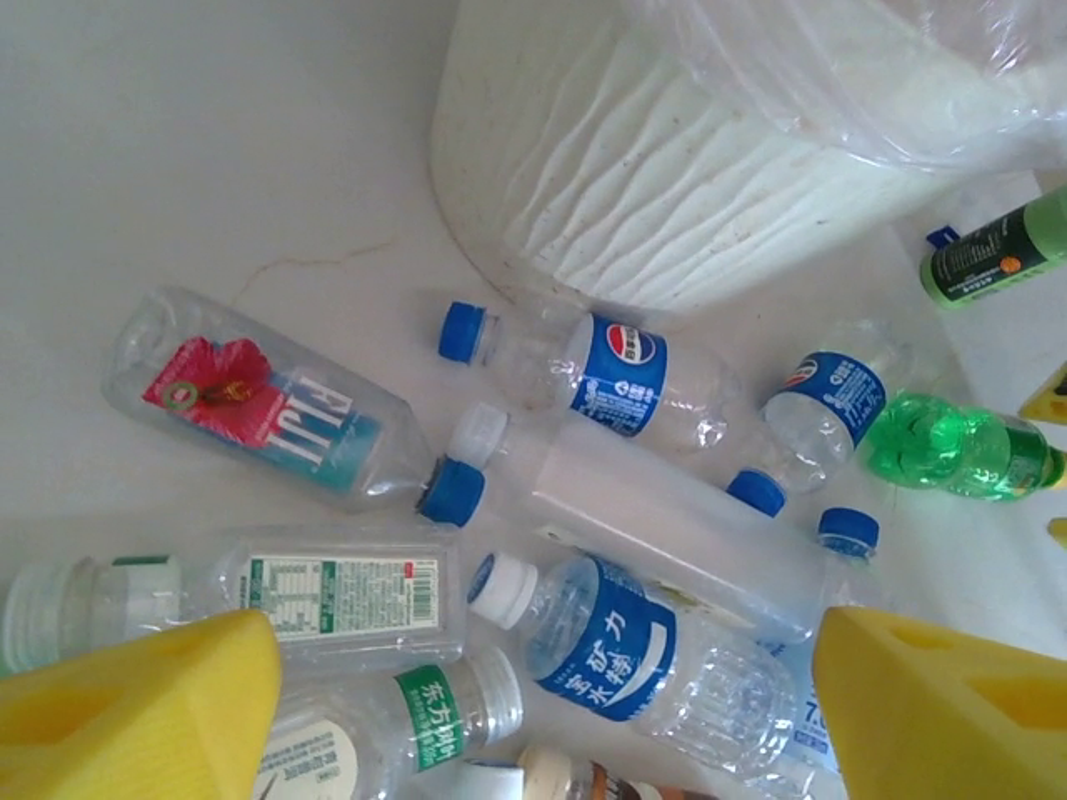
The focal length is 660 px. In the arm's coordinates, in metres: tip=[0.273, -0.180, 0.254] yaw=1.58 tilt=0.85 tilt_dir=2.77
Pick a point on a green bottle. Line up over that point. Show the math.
Green bottle: at (931, 442)
Going straight down, the gripper lands at: (366, 632)
Gap right in the image ≈ 0.338 m
Gap up in the image ≈ 0.106 m
Image right, in the arm's axes = (cos(yaw), sin(yaw)) = (cos(1.58), sin(1.58)) = (-0.009, 1.000)
Image up, in the arm's axes = (-sin(yaw), cos(yaw)) = (-1.000, -0.009)
Move = gap right * image right + gap up * image up = 0.338 * (-0.009, 1.000) + 0.106 * (-1.000, -0.009) = (-0.109, 0.337) m
Goal = tip + move = (0.273, -0.180) + (-0.109, 0.337) = (0.164, 0.157) m
Distance to move = sqrt((-0.109)^2 + 0.337^2) = 0.354 m
Lined up before moving (within 0.02 m)? 0.354 >= 0.02, so no
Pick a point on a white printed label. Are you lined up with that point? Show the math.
White printed label: at (312, 599)
Going straight down, the gripper lands at: (366, 632)
Gap right in the image ≈ -0.021 m
Gap up in the image ≈ 0.012 m
Image right, in the arm's axes = (cos(yaw), sin(yaw)) = (cos(1.58), sin(1.58)) = (-0.009, 1.000)
Image up, in the arm's axes = (-sin(yaw), cos(yaw)) = (-1.000, -0.009)
Move = gap right * image right + gap up * image up = -0.021 * (-0.009, 1.000) + 0.012 * (-1.000, -0.009) = (-0.012, -0.021) m
Goal = tip + move = (0.273, -0.180) + (-0.012, -0.021) = (0.261, -0.201) m
Distance to move = sqrt((-0.012)^2 + (-0.021)^2) = 0.024 m
Lined up (within 0.02 m)? 0.024 >= 0.02, so no
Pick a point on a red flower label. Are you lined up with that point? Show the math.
Red flower label: at (217, 387)
Going straight down, the gripper lands at: (366, 632)
Gap right in the image ≈ -0.065 m
Gap up in the image ≈ 0.094 m
Image right, in the arm's axes = (cos(yaw), sin(yaw)) = (cos(1.58), sin(1.58)) = (-0.009, 1.000)
Image up, in the arm's axes = (-sin(yaw), cos(yaw)) = (-1.000, -0.009)
Move = gap right * image right + gap up * image up = -0.065 * (-0.009, 1.000) + 0.094 * (-1.000, -0.009) = (-0.093, -0.066) m
Goal = tip + move = (0.273, -0.180) + (-0.093, -0.066) = (0.180, -0.246) m
Distance to move = sqrt((-0.093)^2 + (-0.066)^2) = 0.114 m
Lined up (within 0.02 m)? 0.114 >= 0.02, so no
